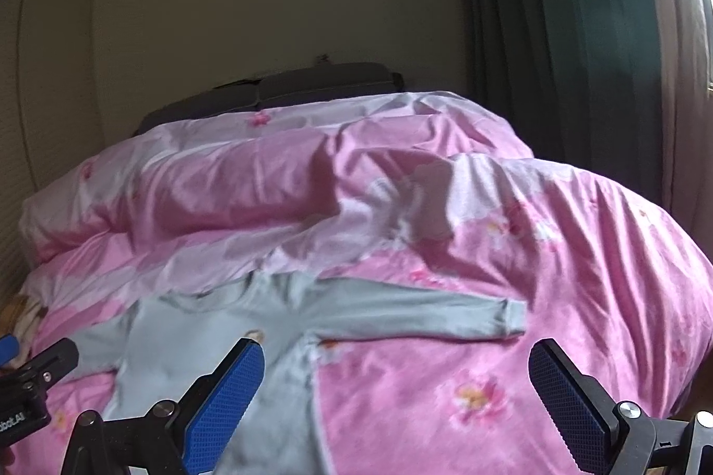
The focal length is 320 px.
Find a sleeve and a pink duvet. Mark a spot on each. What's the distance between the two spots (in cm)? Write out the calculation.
Sleeve: pixel (346, 308), depth ~ 43.2 cm
Pink duvet: pixel (404, 188), depth ~ 54.4 cm
Difference in the image plane ~ 20.1 cm
Depth difference = 54.4 - 43.2 = 11.2 cm
Total distance = sqrt(difference in the image plane**2 + depth difference**2) = sqrt(20.1**2 + 11.2**2) = 23.0 cm
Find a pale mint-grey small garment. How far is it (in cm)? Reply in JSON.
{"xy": [274, 468], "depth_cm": 25.0}
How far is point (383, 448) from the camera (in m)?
0.267
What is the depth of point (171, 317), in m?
0.414
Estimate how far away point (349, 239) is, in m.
0.538
